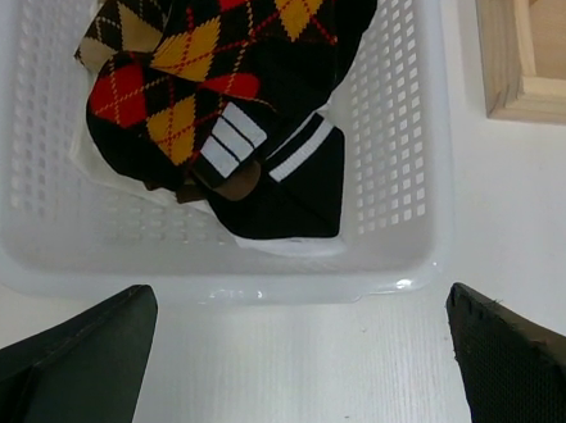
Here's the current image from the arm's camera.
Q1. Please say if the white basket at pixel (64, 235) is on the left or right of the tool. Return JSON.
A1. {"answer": "left"}

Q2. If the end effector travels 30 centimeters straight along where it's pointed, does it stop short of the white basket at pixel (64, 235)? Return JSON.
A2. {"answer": false}

